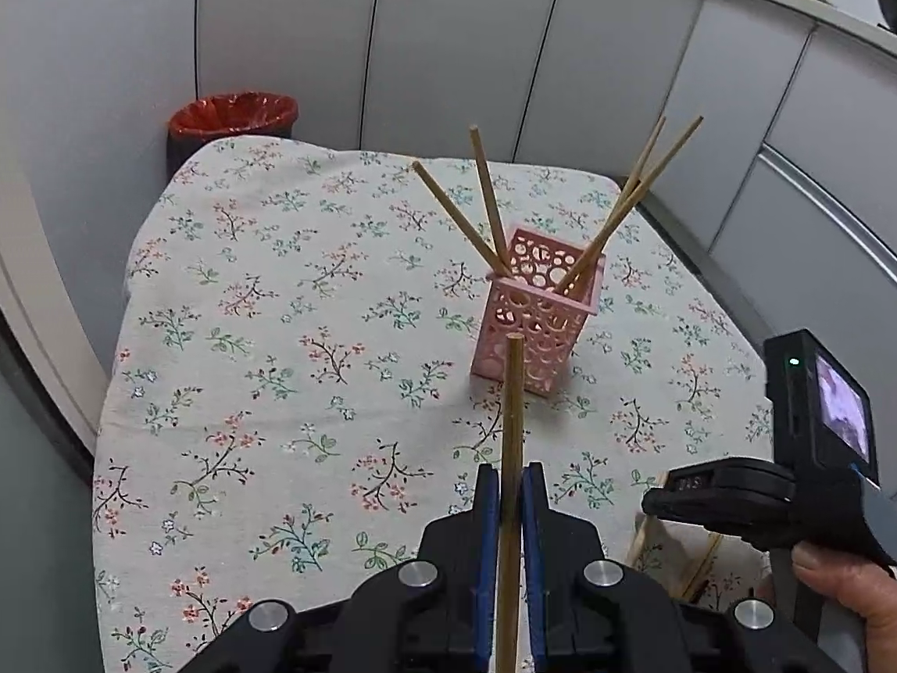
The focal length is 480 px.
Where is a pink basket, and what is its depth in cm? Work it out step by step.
Location: (521, 302)
Opposite edges: (489, 296), (581, 327)
Apparent size = √((581 − 489)² + (327 − 296)²) = 97 px
Real size ≈ 6.7 cm
Distance from the camera = focal length × real size / apparent size = 480 × 6.7 / 97 = 33.2 cm
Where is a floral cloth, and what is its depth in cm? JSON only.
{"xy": [295, 412], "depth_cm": 32.4}
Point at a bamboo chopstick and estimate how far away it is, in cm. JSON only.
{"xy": [469, 232], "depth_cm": 27.5}
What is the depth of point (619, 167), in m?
1.32
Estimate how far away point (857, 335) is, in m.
0.76
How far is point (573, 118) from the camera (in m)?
1.16
